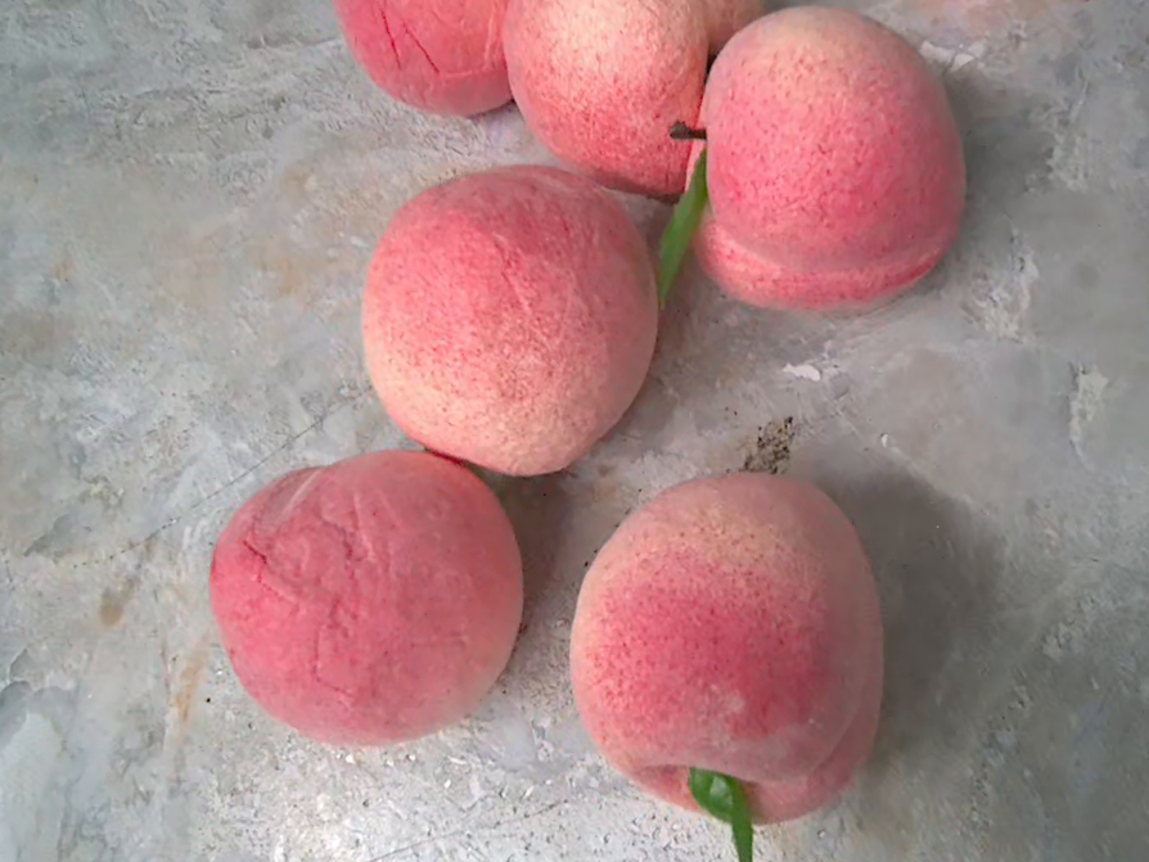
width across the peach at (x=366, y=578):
7 centimeters
